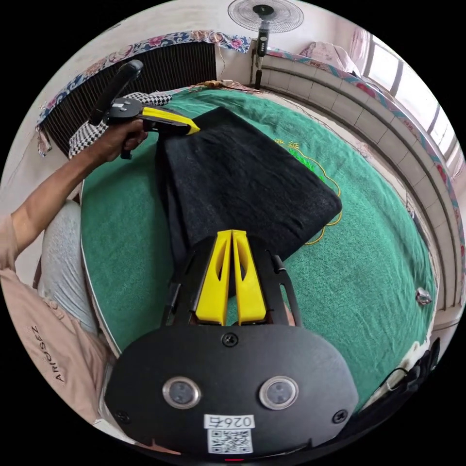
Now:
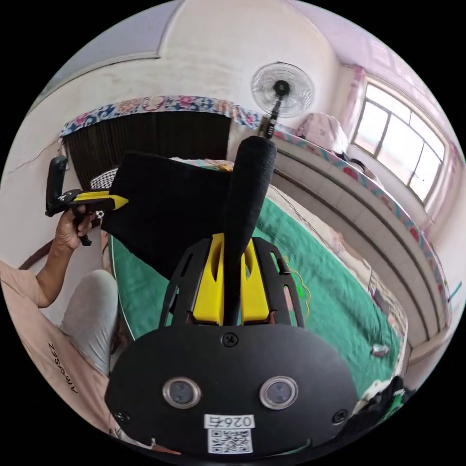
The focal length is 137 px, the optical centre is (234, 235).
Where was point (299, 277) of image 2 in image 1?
[320, 168]
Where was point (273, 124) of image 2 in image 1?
[264, 42]
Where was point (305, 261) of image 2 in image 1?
[324, 151]
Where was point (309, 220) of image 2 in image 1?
[322, 120]
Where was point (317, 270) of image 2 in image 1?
[343, 163]
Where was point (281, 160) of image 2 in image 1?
[283, 79]
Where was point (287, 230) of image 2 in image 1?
[294, 119]
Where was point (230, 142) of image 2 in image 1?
[218, 65]
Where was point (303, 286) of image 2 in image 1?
[327, 177]
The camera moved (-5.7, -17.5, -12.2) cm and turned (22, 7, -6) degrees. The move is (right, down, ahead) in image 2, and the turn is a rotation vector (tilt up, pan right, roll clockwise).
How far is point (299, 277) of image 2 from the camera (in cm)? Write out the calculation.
Match in image 1: (320, 168)
Lens distortion: too large to triangulate
Depth ≈ 43.5 cm
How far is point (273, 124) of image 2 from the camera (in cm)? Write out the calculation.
Match in image 1: (264, 42)
Lens distortion: too large to triangulate
Depth ≈ 91.1 cm
